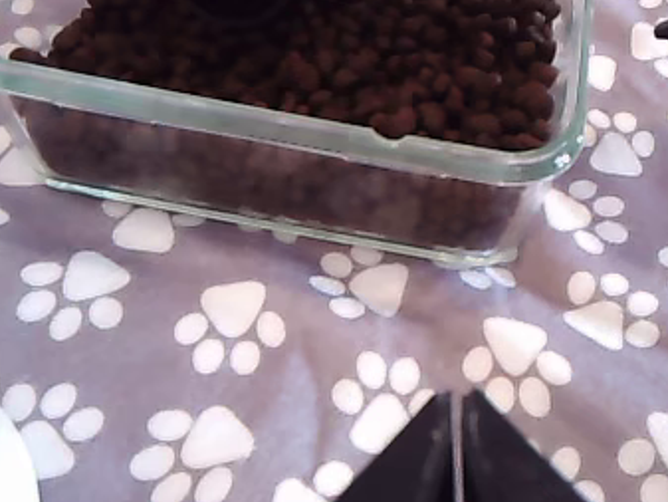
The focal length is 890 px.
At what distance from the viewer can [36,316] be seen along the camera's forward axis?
281mm

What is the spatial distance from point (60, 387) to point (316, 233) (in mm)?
89

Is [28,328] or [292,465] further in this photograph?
[28,328]

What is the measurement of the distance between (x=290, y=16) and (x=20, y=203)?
0.352 feet

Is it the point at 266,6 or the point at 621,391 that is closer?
the point at 621,391

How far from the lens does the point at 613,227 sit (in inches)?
12.08

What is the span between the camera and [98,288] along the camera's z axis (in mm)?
287

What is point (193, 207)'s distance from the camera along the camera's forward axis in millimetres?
300

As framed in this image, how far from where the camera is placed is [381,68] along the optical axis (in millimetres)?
300

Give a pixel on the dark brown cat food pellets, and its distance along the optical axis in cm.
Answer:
(351, 66), 29.3 cm

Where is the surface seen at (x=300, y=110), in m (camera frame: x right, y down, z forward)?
(-0.010, -0.044, 0.279)

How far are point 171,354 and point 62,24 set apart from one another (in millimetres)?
126

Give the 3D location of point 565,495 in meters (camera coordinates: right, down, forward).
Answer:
(0.025, 0.027, 0.097)

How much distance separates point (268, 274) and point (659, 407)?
128 mm

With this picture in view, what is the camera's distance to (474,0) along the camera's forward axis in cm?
30.8

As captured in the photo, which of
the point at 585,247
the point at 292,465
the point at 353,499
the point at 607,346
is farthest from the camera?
the point at 585,247

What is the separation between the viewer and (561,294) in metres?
0.29

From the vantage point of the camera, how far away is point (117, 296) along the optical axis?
0.938ft
